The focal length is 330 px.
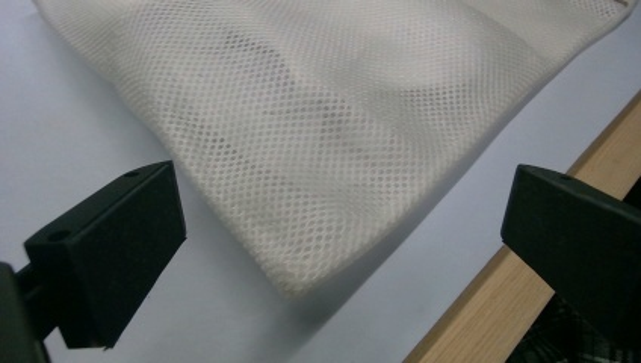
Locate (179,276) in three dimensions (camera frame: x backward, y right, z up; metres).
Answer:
(-0.172, -0.074, -0.050)

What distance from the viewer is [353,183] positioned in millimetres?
174

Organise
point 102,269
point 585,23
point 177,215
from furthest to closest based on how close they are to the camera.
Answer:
1. point 585,23
2. point 177,215
3. point 102,269

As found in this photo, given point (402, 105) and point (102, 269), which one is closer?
point (102, 269)

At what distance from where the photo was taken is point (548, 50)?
256 mm

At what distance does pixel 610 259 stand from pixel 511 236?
0.03 meters

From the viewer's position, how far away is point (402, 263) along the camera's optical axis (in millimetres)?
171

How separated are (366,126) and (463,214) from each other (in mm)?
74

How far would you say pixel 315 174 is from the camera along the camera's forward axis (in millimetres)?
174

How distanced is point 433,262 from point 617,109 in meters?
0.19

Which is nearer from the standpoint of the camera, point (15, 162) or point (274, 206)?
point (274, 206)

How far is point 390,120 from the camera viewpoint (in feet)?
0.64

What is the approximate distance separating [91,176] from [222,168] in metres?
0.10

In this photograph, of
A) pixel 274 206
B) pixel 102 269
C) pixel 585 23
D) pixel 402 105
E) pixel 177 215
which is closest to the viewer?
pixel 102 269

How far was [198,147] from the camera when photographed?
17.2cm

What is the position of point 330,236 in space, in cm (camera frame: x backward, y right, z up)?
(-15.1, 0.4, -2.5)

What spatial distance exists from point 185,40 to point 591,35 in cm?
32.1

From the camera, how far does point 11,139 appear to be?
0.22 metres

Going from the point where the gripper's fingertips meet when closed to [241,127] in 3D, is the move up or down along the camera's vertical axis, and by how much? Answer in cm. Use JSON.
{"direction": "up", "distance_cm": 3.2}

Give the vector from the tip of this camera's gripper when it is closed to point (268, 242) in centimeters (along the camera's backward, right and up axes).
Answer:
(-3.6, -3.3, -2.5)

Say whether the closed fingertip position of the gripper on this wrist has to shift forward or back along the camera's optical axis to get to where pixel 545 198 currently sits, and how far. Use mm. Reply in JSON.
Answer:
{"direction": "back", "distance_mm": 33}

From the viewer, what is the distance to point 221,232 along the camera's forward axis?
18.4 centimetres

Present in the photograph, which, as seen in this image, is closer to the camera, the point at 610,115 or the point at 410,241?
the point at 410,241

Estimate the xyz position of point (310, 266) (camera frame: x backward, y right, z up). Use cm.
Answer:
(-14.1, -0.4, -3.7)

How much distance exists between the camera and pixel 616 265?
65mm

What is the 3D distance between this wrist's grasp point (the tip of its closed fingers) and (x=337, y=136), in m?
0.08
